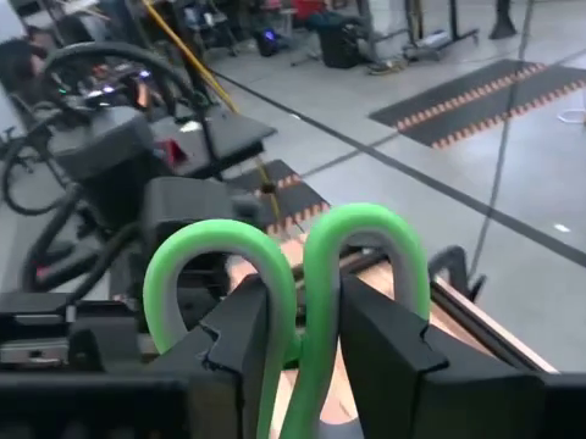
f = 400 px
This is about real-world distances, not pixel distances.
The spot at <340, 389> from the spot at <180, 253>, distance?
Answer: 50.4 centimeters
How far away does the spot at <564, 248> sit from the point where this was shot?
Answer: 182.0 centimeters
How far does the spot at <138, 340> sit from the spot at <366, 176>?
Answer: 272.0 centimeters
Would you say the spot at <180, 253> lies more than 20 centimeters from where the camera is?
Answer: no
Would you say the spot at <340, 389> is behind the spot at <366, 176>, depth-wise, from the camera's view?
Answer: no
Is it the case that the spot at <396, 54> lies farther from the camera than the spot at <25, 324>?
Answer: yes
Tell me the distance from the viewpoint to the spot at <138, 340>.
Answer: 18.3 centimeters
